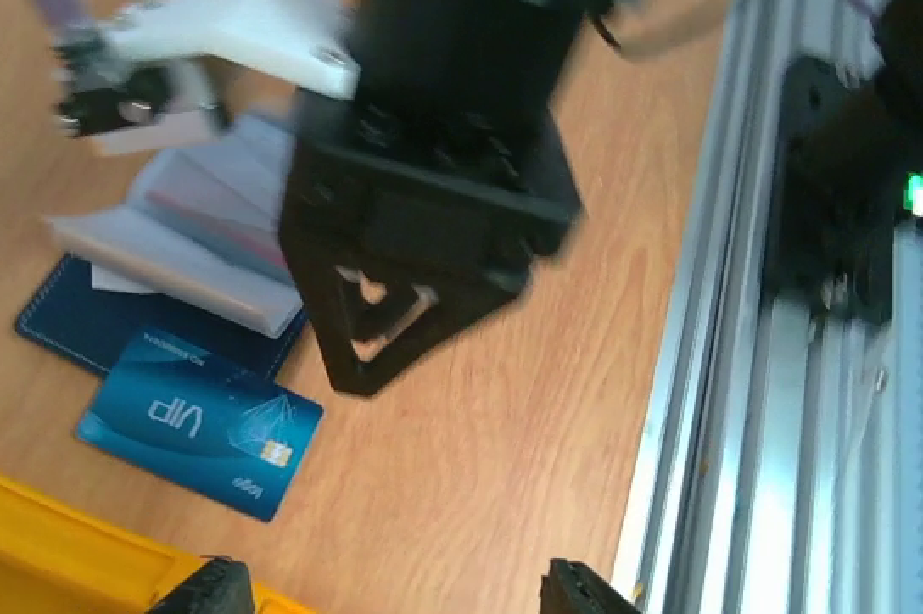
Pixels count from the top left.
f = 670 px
With pixel x increasing to the right, is the image centre's x minus the blue card marked VIP's x-coordinate negative or positive?
[A] positive
[B] negative
Answer: [A]
Suppose the image is cut down the middle and the two halves trade places. Would the blue card marked VIP then sit in the left-hand half?
[A] no
[B] yes
Answer: [A]
